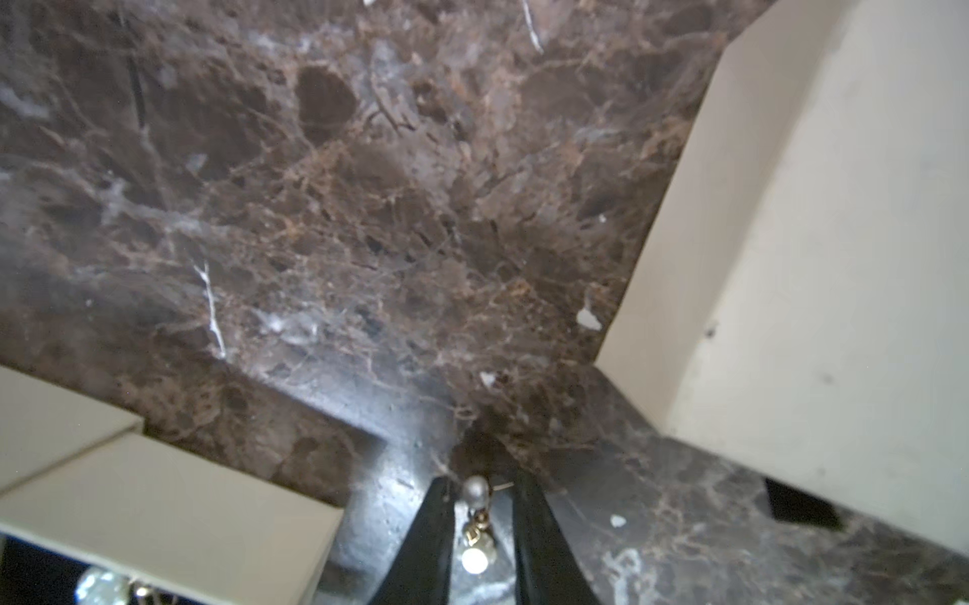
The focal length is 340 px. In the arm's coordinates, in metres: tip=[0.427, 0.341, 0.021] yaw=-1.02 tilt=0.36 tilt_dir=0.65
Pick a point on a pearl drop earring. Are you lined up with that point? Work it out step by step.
Pearl drop earring: at (475, 492)
Spot straight below the gripper: (485, 494)
Gap right in the image ~ -0.002 m
Gap up in the image ~ 0.000 m
Image right, in the arm's axes = (cos(yaw), sin(yaw)) = (cos(-1.02), sin(-1.02)) = (0.523, -0.852)
Image up, in the arm's axes = (-sin(yaw), cos(yaw)) = (0.852, 0.523)
Move = gap right * image right + gap up * image up = -0.002 * (0.523, -0.852) + 0.000 * (0.852, 0.523) = (-0.001, 0.002) m
New position = tip + move = (0.427, 0.341) + (-0.001, 0.002) = (0.426, 0.343) m
Length of the move = sqrt((-0.001)**2 + 0.002**2) = 0.002 m
Lined up (within 0.02 m)? 0.002 < 0.02, so yes
